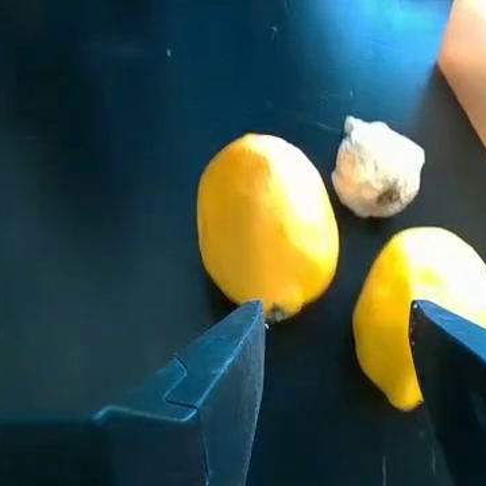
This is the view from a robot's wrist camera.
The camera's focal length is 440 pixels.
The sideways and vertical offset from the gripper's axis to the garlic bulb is 0.8 in to the right and 0.9 in up.
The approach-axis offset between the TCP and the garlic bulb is 3.6 in.
